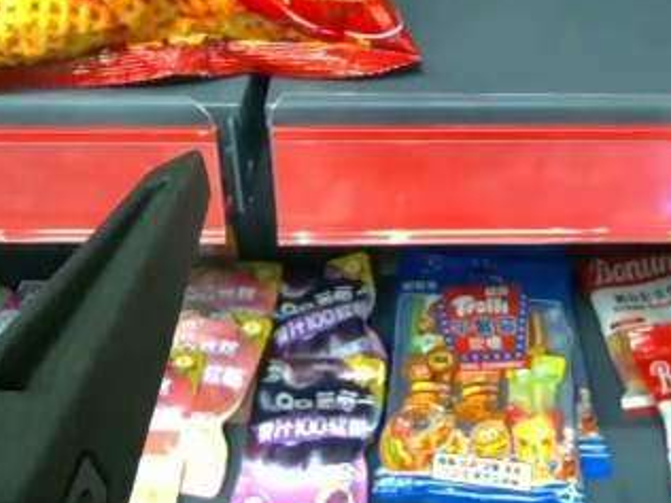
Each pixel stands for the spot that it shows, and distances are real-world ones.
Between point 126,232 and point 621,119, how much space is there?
13.7 centimetres

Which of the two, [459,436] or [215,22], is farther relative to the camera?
[459,436]

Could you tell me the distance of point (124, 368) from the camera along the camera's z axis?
3.64 inches

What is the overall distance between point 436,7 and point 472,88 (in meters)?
0.052

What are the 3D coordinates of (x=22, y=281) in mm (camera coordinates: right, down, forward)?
(-246, 22, 592)

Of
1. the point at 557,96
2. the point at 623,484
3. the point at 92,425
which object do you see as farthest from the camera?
the point at 623,484

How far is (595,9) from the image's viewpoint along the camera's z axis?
0.735 feet

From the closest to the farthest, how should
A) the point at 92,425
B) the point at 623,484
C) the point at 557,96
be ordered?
the point at 92,425
the point at 557,96
the point at 623,484

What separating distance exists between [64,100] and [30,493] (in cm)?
16.1

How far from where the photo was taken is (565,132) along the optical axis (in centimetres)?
18.4

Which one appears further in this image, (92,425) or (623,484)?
(623,484)

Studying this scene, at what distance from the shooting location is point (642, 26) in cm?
21.6

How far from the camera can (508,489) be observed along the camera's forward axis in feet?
1.419

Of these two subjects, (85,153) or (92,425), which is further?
(85,153)

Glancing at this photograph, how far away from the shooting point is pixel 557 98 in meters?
0.187

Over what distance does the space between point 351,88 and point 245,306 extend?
1.197 feet

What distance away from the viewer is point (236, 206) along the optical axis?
0.684 feet

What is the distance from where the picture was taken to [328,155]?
194 mm

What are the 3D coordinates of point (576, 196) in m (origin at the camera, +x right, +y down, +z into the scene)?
(0.068, -0.015, 0.189)

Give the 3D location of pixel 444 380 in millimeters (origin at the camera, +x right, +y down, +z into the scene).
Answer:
(77, 89, 478)

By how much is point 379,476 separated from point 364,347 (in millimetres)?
98

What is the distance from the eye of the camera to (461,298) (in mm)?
516

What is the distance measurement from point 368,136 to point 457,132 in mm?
25
